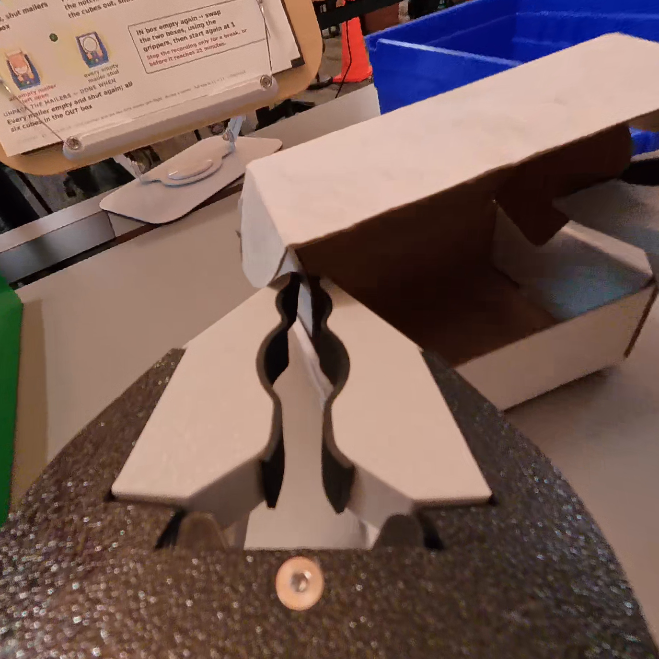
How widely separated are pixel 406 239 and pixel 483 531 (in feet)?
0.560

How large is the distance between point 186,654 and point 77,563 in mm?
23

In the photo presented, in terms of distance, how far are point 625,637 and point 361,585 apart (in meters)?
0.034

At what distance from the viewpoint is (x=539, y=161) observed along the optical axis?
180 mm

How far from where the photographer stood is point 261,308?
0.362 ft

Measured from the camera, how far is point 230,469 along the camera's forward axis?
0.068 meters

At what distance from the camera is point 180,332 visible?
29.1 centimetres

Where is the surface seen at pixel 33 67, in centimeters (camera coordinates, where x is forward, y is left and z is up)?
(32.1, 26.6, 23.6)

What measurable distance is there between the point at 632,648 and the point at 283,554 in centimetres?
4.5

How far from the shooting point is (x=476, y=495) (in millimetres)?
68

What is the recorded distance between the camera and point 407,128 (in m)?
0.132

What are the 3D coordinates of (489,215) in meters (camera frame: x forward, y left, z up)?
(0.229, -0.091, 0.066)

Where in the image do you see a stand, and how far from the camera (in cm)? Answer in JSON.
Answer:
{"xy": [202, 180], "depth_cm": 48.3}

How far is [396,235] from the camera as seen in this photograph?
20.6cm

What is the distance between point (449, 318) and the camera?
242 millimetres

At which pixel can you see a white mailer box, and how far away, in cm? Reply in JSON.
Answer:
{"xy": [540, 361], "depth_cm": 18.1}

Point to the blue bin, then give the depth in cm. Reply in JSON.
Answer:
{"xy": [440, 67], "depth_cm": 34.1}
